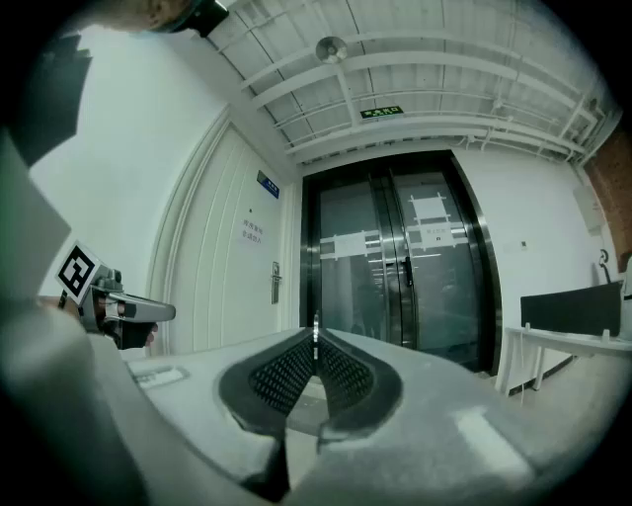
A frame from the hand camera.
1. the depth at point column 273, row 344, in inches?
Around 3.3 in.
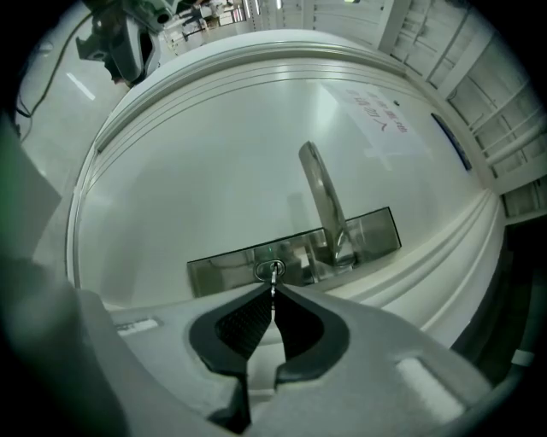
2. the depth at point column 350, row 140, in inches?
Around 7.9 in.
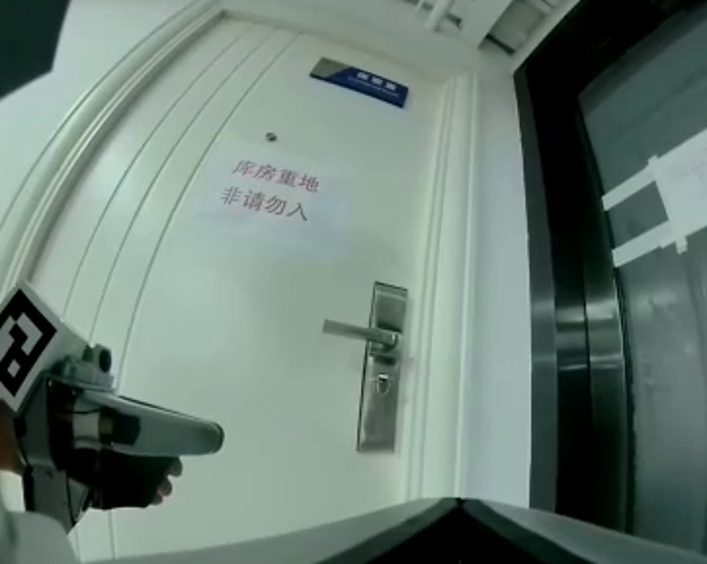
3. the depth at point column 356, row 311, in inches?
Around 22.9 in.
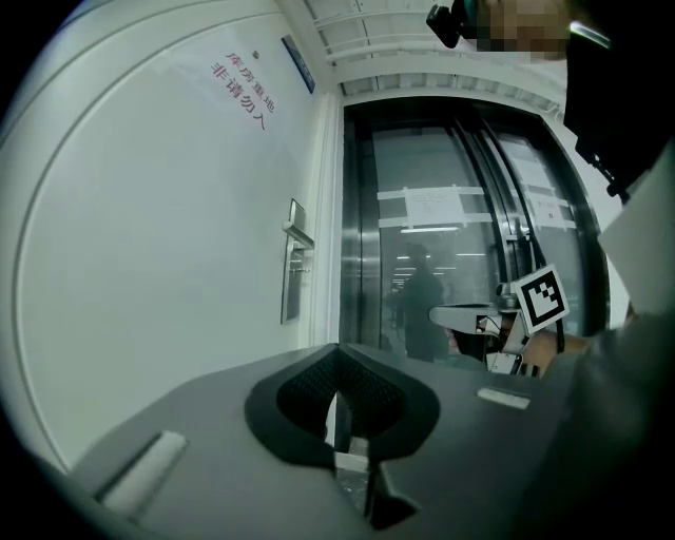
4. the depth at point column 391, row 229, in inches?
Around 31.9 in.
